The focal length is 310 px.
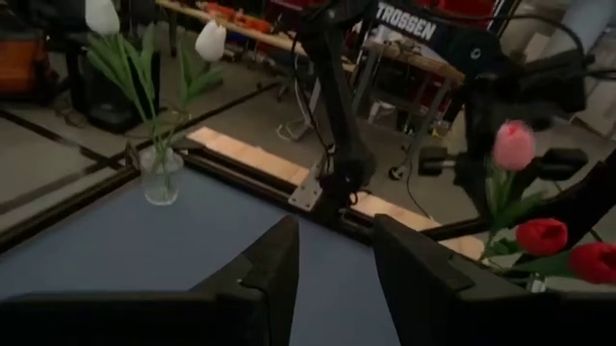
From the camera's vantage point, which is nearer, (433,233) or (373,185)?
(433,233)

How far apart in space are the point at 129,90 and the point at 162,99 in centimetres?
271.4

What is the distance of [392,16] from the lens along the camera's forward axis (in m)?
0.453

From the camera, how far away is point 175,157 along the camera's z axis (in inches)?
21.37

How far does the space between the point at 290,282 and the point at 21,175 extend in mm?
2190

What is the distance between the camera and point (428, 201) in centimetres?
259.9

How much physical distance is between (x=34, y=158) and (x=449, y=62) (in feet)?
7.358

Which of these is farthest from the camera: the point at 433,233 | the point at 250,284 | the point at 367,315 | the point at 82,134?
the point at 82,134

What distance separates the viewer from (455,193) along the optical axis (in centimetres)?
285.1

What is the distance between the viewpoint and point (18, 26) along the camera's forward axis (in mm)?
2090

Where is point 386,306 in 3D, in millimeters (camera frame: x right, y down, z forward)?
(123, 210, 502)

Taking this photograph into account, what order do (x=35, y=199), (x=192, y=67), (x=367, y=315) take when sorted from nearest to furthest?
(x=192, y=67), (x=367, y=315), (x=35, y=199)

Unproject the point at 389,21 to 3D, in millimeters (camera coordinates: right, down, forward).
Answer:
(117, -228, 457)

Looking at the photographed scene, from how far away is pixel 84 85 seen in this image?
2.132 metres

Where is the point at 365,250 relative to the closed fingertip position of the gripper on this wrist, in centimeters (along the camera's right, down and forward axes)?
(9.6, 12.4, 49.0)

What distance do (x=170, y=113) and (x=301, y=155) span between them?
3.838 ft

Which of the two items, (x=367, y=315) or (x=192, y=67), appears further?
(x=367, y=315)

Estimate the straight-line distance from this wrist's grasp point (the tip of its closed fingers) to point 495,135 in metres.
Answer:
0.352

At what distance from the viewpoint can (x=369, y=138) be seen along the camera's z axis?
3.364 metres

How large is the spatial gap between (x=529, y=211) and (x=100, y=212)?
27.18 inches

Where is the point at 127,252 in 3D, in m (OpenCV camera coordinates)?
(-0.271, 0.113, 0.459)

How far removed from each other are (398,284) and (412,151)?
308.5cm

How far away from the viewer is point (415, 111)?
3093 millimetres

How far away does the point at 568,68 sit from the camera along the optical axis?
1.210ft

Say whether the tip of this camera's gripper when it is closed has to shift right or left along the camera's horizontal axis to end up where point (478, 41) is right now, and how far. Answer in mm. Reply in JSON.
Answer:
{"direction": "right", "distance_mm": 207}

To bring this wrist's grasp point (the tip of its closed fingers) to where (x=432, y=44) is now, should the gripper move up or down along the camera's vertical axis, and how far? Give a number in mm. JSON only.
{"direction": "up", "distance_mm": 202}
